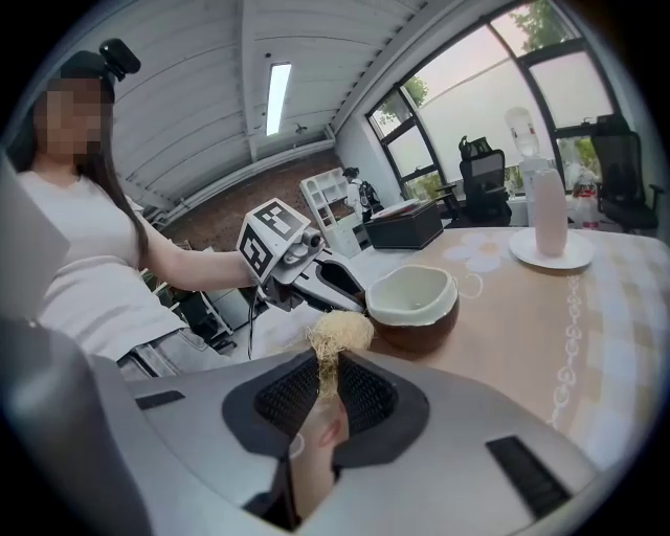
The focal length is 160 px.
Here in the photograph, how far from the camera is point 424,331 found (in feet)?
0.378

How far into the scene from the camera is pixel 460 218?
1.327 m

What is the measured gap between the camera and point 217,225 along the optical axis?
8.595 ft

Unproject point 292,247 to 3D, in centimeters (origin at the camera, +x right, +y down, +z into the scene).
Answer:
(-4.9, -3.0, 19.7)

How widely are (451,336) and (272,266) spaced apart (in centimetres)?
21.5

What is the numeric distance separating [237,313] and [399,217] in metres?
2.946

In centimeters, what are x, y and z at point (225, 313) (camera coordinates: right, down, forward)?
(-184.9, 74.5, 243.4)

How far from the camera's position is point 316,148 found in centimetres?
280.7

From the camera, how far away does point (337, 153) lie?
10.452ft

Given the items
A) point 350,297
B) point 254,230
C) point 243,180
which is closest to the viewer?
point 254,230

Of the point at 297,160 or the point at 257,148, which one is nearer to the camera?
the point at 257,148

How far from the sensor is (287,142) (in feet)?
8.520

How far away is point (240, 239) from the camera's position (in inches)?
7.12

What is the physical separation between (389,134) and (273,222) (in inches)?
130.02

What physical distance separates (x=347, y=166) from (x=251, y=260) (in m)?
3.904

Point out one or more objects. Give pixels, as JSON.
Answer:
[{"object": "straw-coloured scrubber", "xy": [339, 332]}]

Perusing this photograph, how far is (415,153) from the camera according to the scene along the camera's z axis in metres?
2.110

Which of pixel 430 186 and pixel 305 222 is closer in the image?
pixel 305 222
